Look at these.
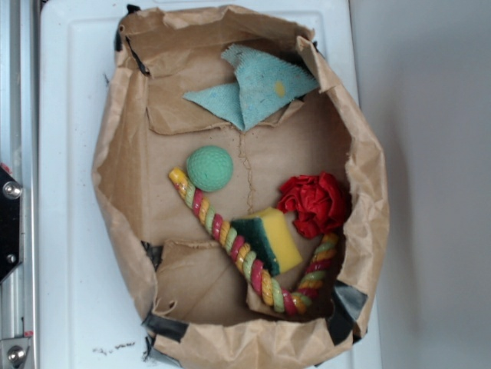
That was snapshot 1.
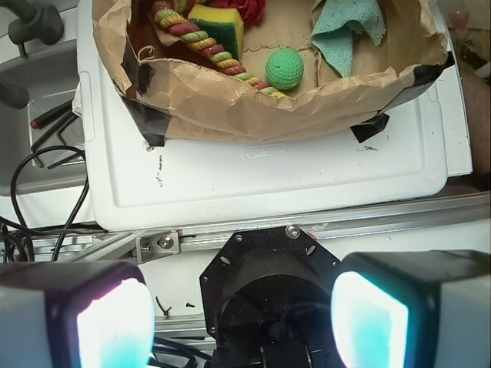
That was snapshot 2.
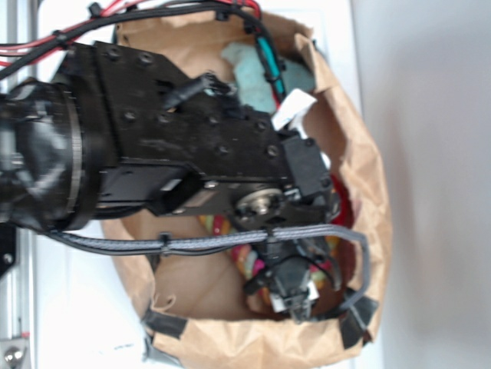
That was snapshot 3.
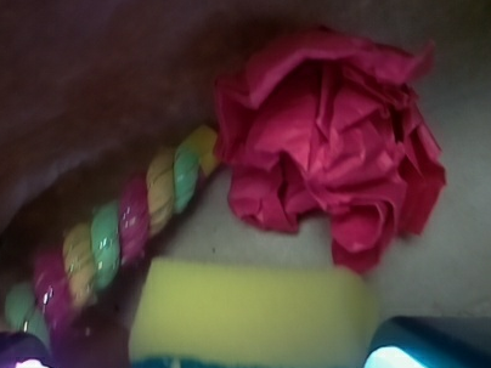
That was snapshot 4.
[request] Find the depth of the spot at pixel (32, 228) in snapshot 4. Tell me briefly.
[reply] Around 0.120 meters.
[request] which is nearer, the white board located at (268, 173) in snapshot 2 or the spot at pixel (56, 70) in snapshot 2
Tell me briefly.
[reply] The white board located at (268, 173) in snapshot 2, by the look of it.
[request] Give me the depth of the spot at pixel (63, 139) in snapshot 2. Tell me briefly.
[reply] Roughly 0.381 meters from the viewpoint.
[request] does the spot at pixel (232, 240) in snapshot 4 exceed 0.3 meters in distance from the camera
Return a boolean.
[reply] false
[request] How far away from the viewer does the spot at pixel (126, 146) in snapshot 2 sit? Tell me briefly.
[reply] 0.286 meters.
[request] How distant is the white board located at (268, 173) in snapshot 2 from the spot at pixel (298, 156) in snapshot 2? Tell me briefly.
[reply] I'd say 0.037 meters.
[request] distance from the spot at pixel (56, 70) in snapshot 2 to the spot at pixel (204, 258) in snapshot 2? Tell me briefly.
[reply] Roughly 0.357 meters in a straight line.
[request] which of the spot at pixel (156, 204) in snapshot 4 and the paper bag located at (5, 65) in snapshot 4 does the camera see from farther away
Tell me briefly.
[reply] The spot at pixel (156, 204) in snapshot 4 is the farther one.
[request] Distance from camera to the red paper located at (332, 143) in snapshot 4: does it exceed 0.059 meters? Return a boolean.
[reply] true
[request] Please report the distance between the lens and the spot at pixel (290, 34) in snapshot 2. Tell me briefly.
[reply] It's about 0.288 meters away.
